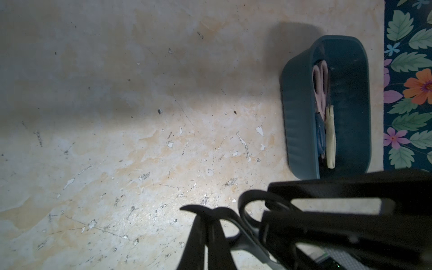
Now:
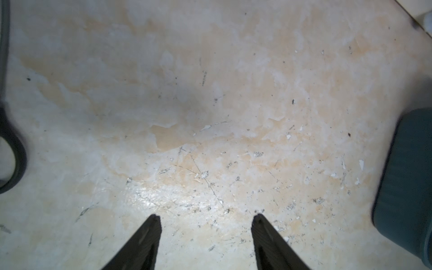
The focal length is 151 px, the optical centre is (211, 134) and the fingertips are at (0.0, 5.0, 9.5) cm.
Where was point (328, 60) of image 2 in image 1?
[179, 56]
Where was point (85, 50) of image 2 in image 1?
out of view
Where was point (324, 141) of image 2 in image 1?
[212, 130]
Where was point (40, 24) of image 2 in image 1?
out of view
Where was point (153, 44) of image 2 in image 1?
out of view
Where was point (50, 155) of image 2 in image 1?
out of view
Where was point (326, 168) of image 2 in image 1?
[224, 152]
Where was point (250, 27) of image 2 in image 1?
[69, 64]
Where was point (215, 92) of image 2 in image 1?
[61, 145]
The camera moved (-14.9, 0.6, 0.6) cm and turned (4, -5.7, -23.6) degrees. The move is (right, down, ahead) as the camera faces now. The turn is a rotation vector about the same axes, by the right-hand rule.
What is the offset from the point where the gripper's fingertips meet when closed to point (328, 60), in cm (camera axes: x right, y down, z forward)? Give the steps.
Match in image 1: (179, 56)
Lens distortion: small
Corrected for the turn = (179, 56) rotated by (-4, 5.7, 23.6) degrees = (225, 66)
Disparity in x = 225 - 328 = -103 px
Pixels from centre = 225 - 211 = 14 px
Depth = (focal length · move right - pixels from centre · move ahead) / disparity = (151 · (-14.9) - 14 · 0.6) / (-103) = (-2249.9 - 8.4) / (-103) = -2258.3 / (-103) = 21.9 cm
Right of the camera ≈ 17.0 cm
Down from the camera ≈ -10.1 cm
From the fingertips = (right, down, depth) - fingertips = (17.0, -10.1, 21.9) - (0.0, 5.0, 9.5) = (17.0, -15.1, 12.4) cm
Is that point where the fingertips would close? no
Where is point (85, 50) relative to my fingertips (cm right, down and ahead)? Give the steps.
Match in image 1: out of view, so can't triangulate
Depth by eye ≈ 14.4 cm
Right of the camera ≈ -12.0 cm
Down from the camera ≈ -7.6 cm
From the fingertips = (right, down, depth) - fingertips = (-12.0, -7.6, 14.4) - (0.0, 5.0, 9.5) = (-12.0, -12.6, 4.9) cm
Is that point where the fingertips would close? no
